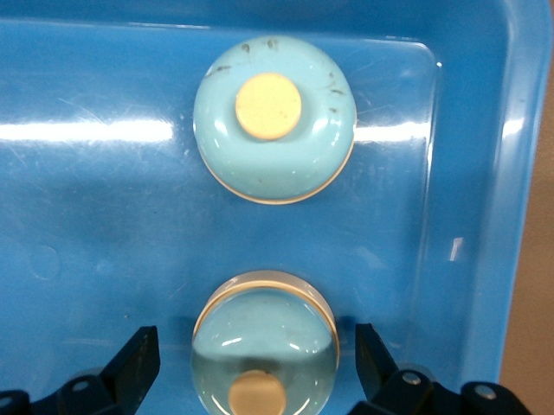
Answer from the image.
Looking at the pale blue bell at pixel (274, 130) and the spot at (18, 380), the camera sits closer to the pale blue bell at pixel (274, 130).
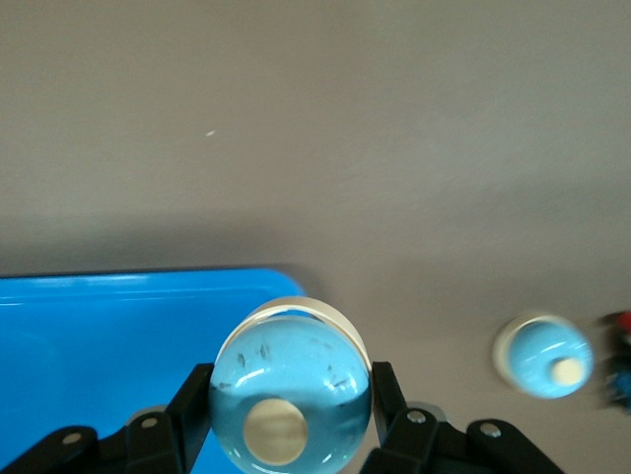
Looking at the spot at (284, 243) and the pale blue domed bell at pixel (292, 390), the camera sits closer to the pale blue domed bell at pixel (292, 390).
